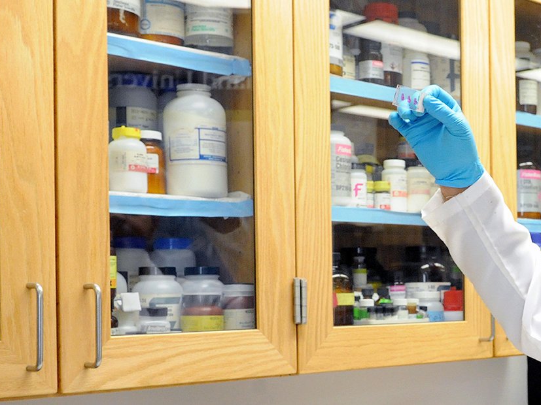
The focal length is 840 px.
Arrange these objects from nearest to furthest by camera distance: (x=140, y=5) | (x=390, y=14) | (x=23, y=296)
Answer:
1. (x=23, y=296)
2. (x=140, y=5)
3. (x=390, y=14)

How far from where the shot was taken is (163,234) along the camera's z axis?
1.51 meters

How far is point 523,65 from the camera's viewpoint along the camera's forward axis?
211 centimetres

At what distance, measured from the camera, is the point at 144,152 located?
1.50 m

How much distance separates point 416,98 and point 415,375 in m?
1.10

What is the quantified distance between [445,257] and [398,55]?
491mm

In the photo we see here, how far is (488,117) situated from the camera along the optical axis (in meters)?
1.96

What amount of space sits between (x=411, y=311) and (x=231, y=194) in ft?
1.81

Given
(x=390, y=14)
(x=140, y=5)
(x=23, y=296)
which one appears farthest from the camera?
(x=390, y=14)

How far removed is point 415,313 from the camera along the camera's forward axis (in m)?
1.87

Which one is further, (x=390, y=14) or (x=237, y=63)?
(x=390, y=14)

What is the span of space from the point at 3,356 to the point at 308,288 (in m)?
0.60

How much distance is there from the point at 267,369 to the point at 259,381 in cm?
58

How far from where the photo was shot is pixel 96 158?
1360 millimetres

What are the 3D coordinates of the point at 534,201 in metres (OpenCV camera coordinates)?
(0.69, 0.00, 2.16)

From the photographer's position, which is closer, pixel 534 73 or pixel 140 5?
pixel 140 5

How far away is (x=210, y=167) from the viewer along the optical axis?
1568 millimetres

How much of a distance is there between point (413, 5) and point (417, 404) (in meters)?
1.18

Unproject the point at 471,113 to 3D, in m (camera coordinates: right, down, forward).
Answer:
(0.46, -0.21, 1.92)

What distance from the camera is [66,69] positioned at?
4.32 feet

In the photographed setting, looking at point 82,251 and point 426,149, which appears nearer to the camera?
point 82,251

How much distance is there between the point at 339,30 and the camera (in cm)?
175

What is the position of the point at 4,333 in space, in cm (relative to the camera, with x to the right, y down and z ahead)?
(-39, 19, 124)
